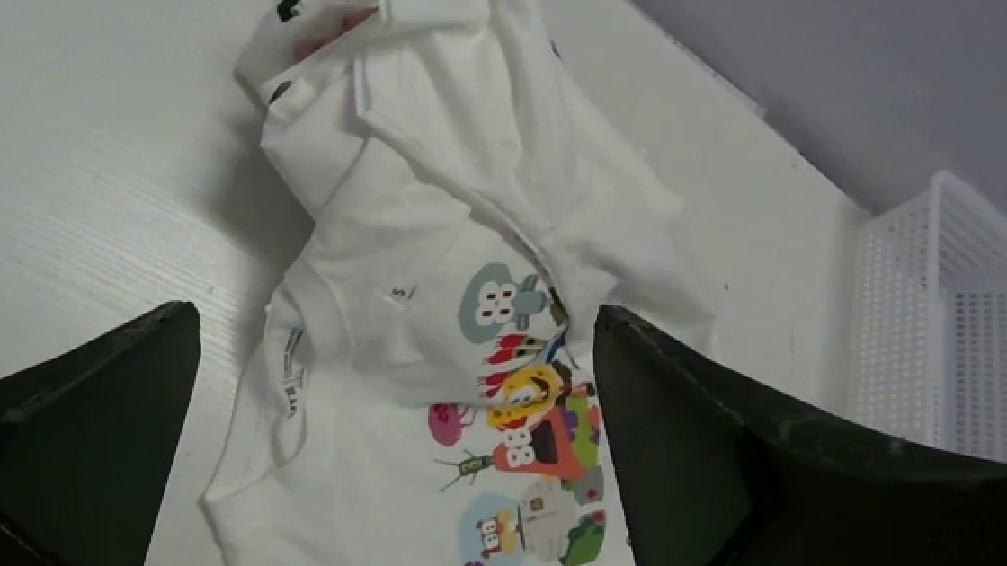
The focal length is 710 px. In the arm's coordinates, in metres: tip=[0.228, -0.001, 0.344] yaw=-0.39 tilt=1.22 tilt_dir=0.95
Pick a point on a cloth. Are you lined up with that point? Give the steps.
Cloth: pixel (414, 498)
Going straight down, the gripper lands at: (130, 391)
Error right in the picture ~ 0.196 m
Error up in the picture ~ -0.069 m
Picture right, in the arm's axes = (cos(yaw), sin(yaw)) = (cos(-0.39), sin(-0.39)) = (0.925, -0.380)
Picture up, in the arm's axes = (-sin(yaw), cos(yaw)) = (0.380, 0.925)
Move = error right * picture right + error up * picture up = 0.196 * (0.925, -0.380) + (-0.069) * (0.380, 0.925) = (0.155, -0.138) m
Target = tip + move = (0.228, -0.001) + (0.155, -0.138) = (0.383, -0.139) m
Distance to move = sqrt(0.155**2 + (-0.138)**2) = 0.208 m
Lined up (within 0.02 m)? 0.208 >= 0.02, so no
